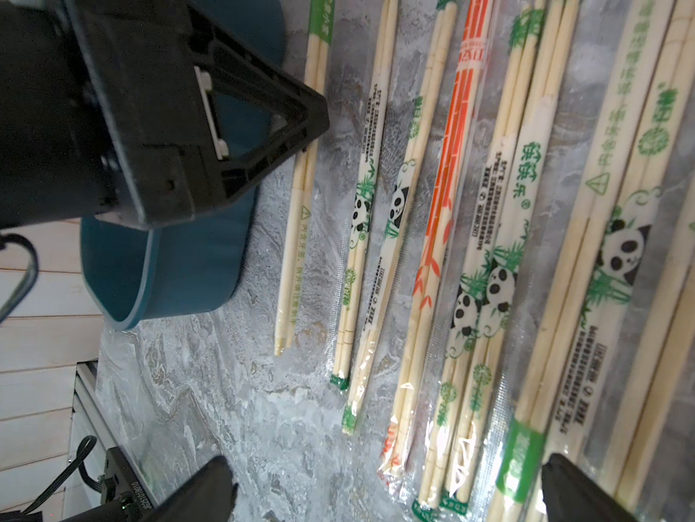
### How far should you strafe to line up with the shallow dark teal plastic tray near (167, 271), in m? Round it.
left 0.14

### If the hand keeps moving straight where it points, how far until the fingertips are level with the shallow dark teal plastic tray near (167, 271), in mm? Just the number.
118

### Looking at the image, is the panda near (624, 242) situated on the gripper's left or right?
right

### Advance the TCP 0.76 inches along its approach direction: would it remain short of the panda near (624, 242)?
yes

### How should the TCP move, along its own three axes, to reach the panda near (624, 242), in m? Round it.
right 0.07 / up 0.05 / forward 0.04

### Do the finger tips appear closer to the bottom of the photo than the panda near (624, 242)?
yes

